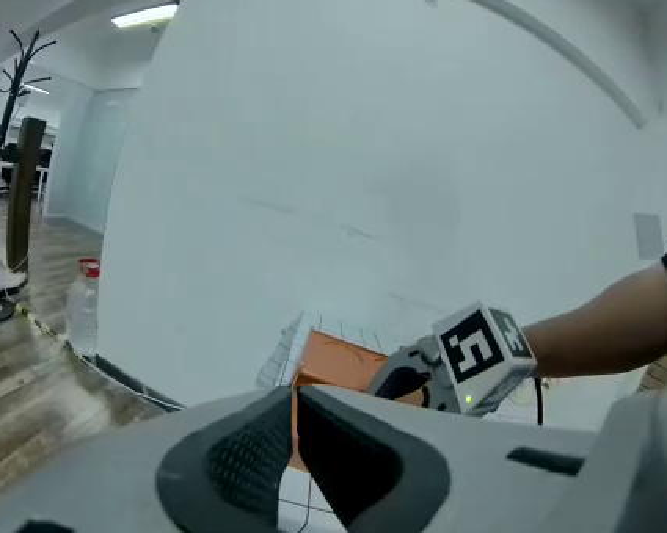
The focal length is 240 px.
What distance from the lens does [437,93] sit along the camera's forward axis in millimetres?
680

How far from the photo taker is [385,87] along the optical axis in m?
0.68

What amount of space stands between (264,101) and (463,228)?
778 millimetres

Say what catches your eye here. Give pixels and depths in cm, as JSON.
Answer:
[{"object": "drawer", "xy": [335, 359], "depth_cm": 39.9}]

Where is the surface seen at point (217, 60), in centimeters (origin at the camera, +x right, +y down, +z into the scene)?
(-39.4, -77.6, 64.5)

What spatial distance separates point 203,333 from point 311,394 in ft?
2.89

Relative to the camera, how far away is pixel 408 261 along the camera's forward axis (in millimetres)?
764

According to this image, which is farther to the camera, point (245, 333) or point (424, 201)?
point (245, 333)

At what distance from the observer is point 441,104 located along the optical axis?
686 mm

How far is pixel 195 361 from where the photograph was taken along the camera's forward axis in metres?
0.82

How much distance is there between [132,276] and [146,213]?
0.28m

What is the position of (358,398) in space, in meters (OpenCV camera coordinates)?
(0.012, 0.056, 0.093)

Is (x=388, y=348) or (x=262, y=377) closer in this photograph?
(x=388, y=348)

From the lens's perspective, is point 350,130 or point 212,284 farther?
point 212,284

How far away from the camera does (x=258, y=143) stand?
0.70 metres

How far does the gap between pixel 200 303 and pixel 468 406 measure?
86.0 cm

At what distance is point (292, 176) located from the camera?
719mm

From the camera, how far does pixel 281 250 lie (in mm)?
754
